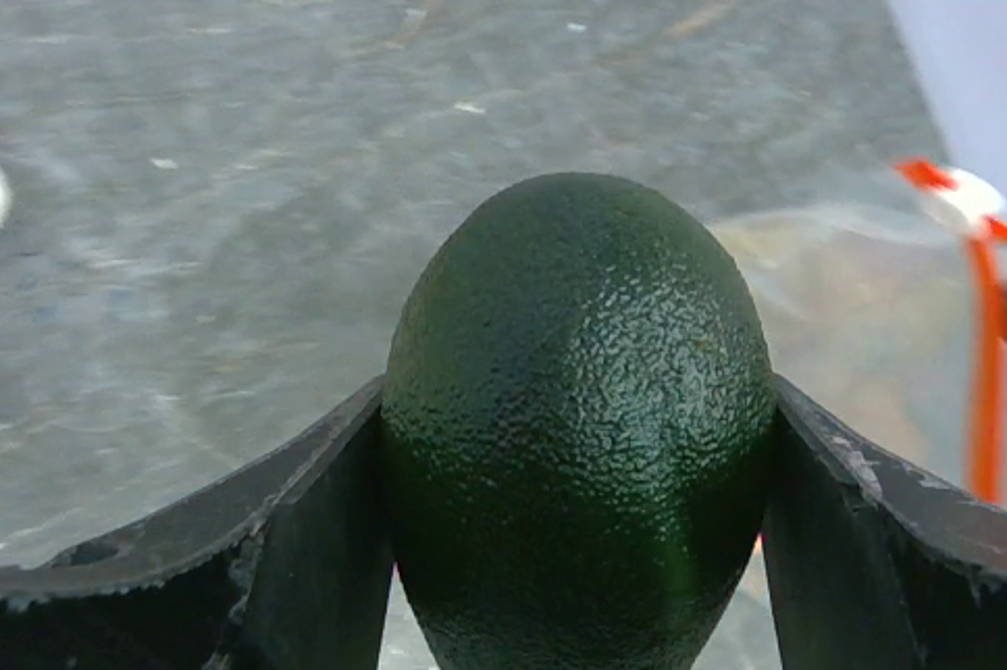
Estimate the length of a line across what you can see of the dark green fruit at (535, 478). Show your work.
True size: about 5.7 cm
Edge pixels: (380, 473), (767, 487)
Size in pixels = sqrt((767 - 380)^2 + (487 - 473)^2) = 387 px
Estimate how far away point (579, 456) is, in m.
0.103
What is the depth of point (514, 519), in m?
0.104
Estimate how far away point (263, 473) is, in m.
0.098
